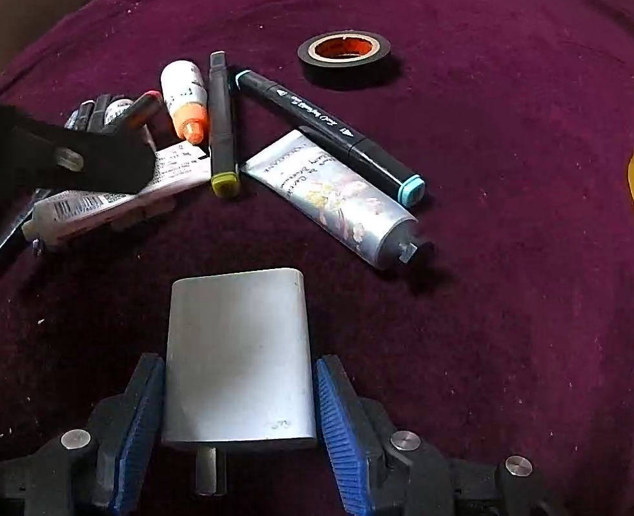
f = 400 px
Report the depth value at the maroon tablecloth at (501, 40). Somewhere near 24.6 centimeters.
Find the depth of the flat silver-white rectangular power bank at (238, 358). I'd estimate 10.8 centimeters.
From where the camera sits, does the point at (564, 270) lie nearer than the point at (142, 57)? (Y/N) Y
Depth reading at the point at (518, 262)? That's 14.7 centimeters.
